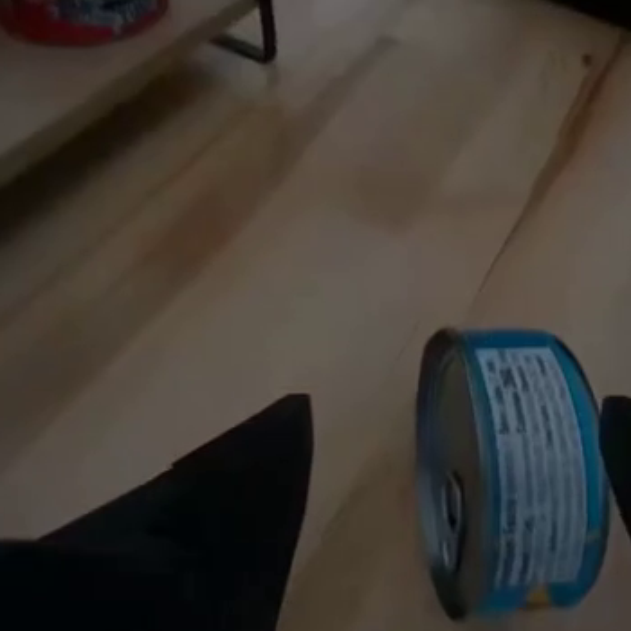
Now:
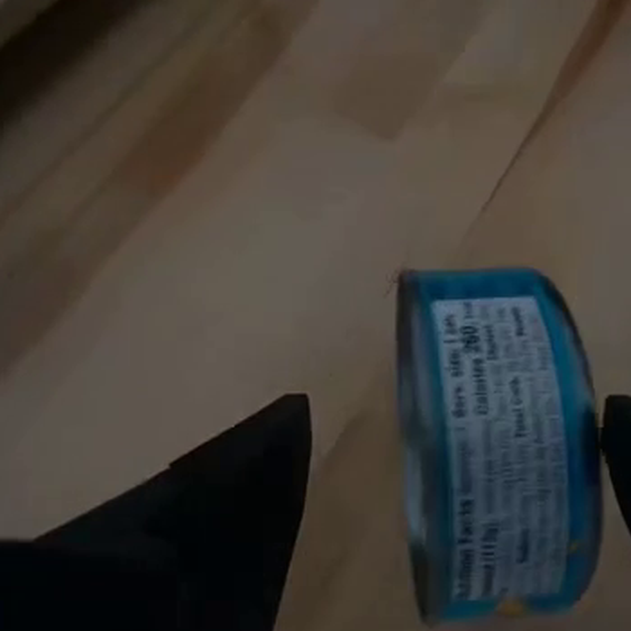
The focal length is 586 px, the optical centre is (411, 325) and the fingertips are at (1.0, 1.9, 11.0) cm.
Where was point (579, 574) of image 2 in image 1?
[591, 565]
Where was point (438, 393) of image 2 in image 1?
[488, 416]
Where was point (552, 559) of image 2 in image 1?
[573, 550]
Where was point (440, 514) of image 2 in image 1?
[492, 510]
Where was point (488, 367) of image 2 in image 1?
[523, 397]
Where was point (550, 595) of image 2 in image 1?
[569, 583]
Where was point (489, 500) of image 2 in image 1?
[528, 498]
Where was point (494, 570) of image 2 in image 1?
[530, 558]
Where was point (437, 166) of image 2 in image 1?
[437, 255]
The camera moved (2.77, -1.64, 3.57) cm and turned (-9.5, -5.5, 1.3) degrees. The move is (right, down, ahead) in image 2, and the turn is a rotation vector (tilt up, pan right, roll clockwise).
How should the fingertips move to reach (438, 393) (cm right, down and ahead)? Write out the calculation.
Same point in image 1: (488, 416)
Lens distortion: small
With the camera's turn undone = (488, 416) rotated by (9.5, 5.5, -1.3) degrees = (546, 316)
Disparity in x = 546 - 438 = 108 px
Pixels from centre = 546 - 411 = 135 px
Depth = (focal length * move right - pixels from centre * move ahead) / disparity = (586 * 2.77 - 135 * 3.57) / 108 = (1623.22 - 481.95) / 108 = 1141.27 / 108 = 10.6 cm
Right of the camera = (x - centre x) * depth / focal length = (438 - 411) * 10.6 / 586 = 0.5 cm
Down from the camera = (y - centre y) * depth / focal length = (393 - 325) * 10.6 / 586 = 1.2 cm
Offset = (right, down, depth) - fingertips = (0.5, 1.2, 10.6) - (1.0, 1.9, 11.0) = (-0.5, -0.7, -0.4) cm
Between the fingers? yes
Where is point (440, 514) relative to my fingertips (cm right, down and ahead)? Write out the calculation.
Same point in image 1: (492, 510)
Lens distortion: small
With the camera's turn undone = (492, 510) rotated by (9.5, 5.5, -1.3) degrees = (549, 407)
Disparity in x = 549 - 440 = 109 px
Pixels from centre = 549 - 411 = 138 px
Depth = (focal length * move right - pixels from centre * move ahead) / disparity = (586 * 2.77 - 138 * 3.57) / 109 = (1623.22 - 492.66) / 109 = 1130.56 / 109 = 10.4 cm
Right of the camera = (x - centre x) * depth / focal length = (440 - 411) * 10.4 / 586 = 0.5 cm
Down from the camera = (y - centre y) * depth / focal length = (514 - 325) * 10.4 / 586 = 3.4 cm
Offset = (right, down, depth) - fingertips = (0.5, 3.4, 10.4) - (1.0, 1.9, 11.0) = (-0.5, 1.5, -0.6) cm
Between the fingers? maybe
